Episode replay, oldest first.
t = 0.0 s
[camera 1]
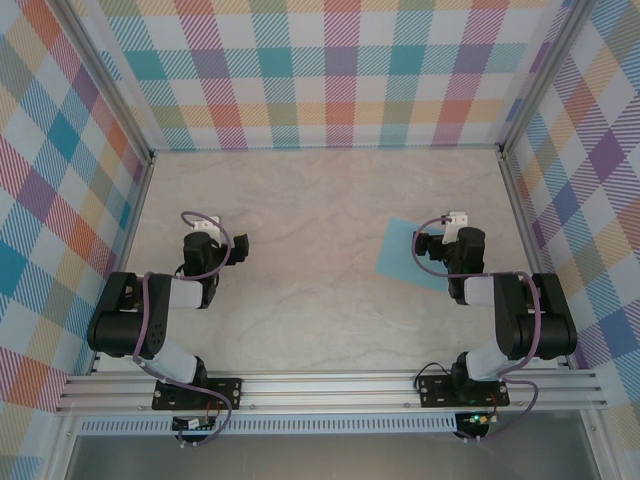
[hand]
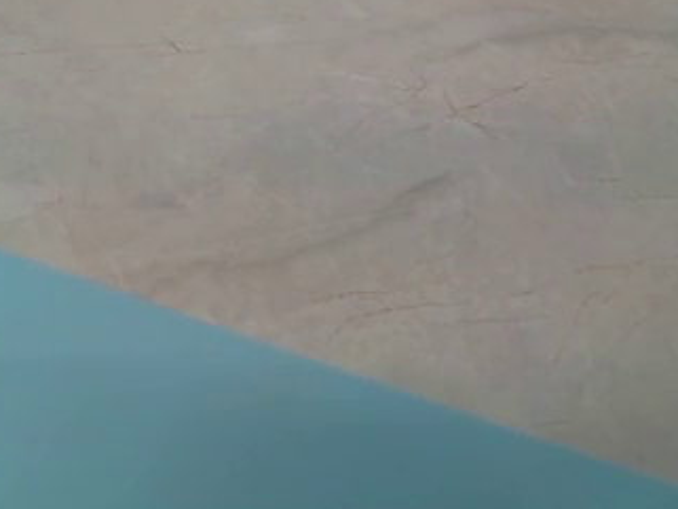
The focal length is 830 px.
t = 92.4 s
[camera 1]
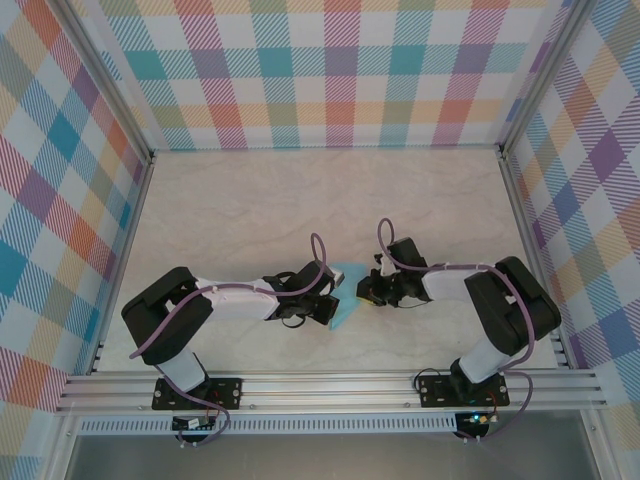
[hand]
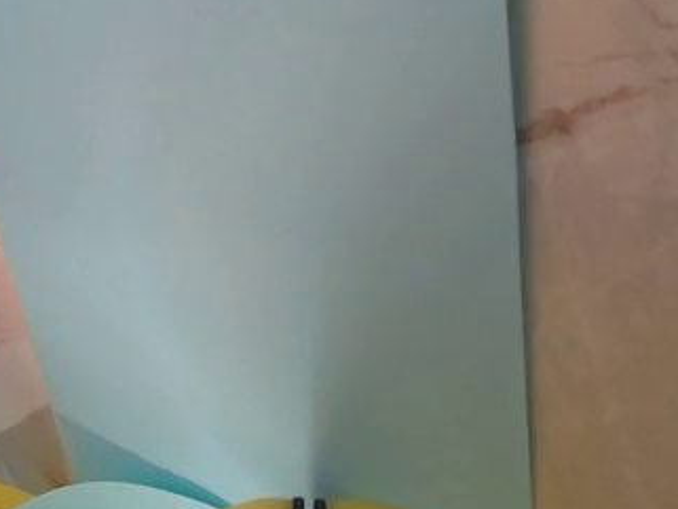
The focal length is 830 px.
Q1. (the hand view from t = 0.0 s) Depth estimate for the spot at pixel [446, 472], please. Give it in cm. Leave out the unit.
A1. 16.8

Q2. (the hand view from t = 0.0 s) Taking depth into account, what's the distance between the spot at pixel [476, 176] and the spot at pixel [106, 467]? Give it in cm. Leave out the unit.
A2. 11.3

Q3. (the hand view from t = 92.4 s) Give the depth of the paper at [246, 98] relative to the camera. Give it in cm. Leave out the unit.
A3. 7.9

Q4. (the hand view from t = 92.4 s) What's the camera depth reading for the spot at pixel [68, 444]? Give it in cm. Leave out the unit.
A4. 14.7

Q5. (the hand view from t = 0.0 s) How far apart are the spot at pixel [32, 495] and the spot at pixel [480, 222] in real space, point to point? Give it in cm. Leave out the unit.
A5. 11.8

